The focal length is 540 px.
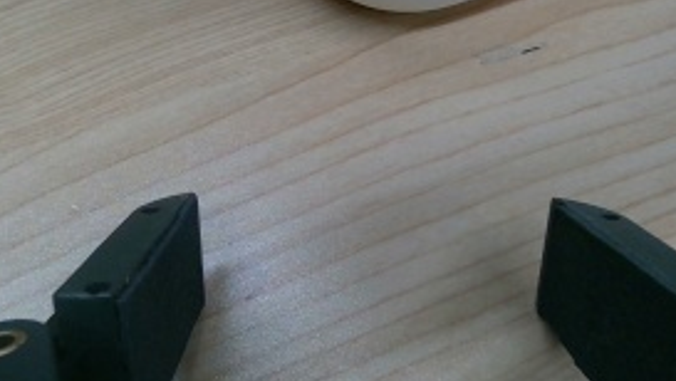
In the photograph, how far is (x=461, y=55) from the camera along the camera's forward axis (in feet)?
0.462

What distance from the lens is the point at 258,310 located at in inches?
4.12

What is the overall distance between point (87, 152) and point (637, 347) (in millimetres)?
112

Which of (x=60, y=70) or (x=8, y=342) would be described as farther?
(x=60, y=70)

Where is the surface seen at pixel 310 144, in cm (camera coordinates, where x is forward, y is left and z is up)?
(12.5, 0.6, 1.1)

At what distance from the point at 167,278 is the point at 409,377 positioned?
4.9 cm

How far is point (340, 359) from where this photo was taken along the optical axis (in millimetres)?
100

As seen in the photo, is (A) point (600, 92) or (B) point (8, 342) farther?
(A) point (600, 92)

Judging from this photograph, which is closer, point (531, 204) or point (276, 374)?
point (276, 374)

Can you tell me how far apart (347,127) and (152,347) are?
73 mm

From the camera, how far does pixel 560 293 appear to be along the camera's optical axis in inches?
3.43

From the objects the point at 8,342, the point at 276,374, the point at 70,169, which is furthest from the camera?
the point at 70,169

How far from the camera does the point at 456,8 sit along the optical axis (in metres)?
0.150

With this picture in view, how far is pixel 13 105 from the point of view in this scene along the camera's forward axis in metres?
0.127

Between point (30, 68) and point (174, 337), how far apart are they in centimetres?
9.2

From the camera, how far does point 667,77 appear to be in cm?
13.9

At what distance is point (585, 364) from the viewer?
0.080m

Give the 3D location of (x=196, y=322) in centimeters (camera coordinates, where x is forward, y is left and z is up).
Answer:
(10.4, 2.8, -2.6)

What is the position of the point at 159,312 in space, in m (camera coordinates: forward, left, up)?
(0.074, 0.025, -0.017)

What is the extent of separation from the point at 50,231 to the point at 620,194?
124 mm

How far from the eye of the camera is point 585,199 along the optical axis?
120 millimetres

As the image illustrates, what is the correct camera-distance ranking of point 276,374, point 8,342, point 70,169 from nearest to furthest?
point 8,342, point 276,374, point 70,169

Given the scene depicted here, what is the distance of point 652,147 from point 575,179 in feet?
0.073
